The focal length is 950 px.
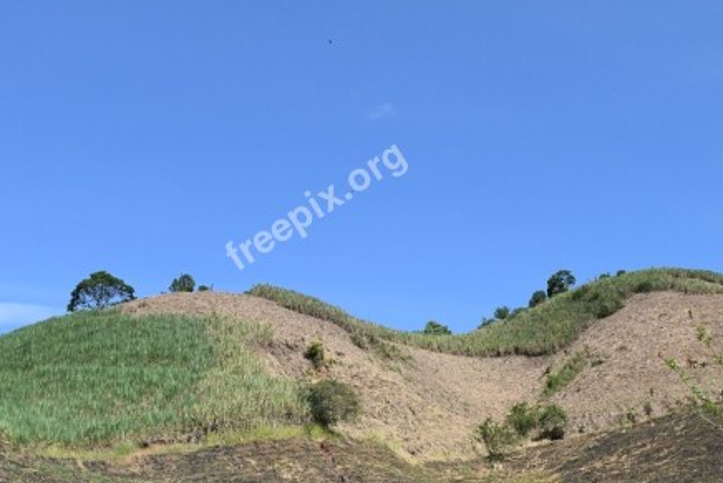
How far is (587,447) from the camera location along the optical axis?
31586 millimetres

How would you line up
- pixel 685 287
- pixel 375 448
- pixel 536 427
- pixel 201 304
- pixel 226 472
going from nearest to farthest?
pixel 226 472 < pixel 375 448 < pixel 536 427 < pixel 201 304 < pixel 685 287

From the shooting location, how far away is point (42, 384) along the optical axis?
34376mm

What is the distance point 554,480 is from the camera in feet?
93.1

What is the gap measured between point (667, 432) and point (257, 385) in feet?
43.6

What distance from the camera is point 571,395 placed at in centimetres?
4282

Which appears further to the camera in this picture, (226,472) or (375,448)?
(375,448)

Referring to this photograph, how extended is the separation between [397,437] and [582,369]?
16.4m

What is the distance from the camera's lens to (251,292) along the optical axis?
4914cm

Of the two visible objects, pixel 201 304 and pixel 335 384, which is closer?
pixel 335 384

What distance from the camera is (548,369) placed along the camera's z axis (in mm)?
49422

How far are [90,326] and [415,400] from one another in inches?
588

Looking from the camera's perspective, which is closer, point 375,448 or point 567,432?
point 375,448

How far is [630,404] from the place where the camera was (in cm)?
3793

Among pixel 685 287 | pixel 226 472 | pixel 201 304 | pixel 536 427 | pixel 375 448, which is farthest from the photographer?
pixel 685 287

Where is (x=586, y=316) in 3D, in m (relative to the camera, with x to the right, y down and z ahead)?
(13.25, 4.44, 56.22)

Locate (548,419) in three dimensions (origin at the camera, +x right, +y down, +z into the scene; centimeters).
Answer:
(711, 678, 3621)

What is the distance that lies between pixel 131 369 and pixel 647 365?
22551 mm

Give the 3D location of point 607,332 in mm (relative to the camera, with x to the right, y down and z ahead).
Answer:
(13056, 4871, 50550)

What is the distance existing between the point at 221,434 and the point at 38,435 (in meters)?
5.36

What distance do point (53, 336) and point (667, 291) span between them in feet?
109

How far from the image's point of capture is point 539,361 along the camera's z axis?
52.4m

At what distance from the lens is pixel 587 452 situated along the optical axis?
30.8 meters
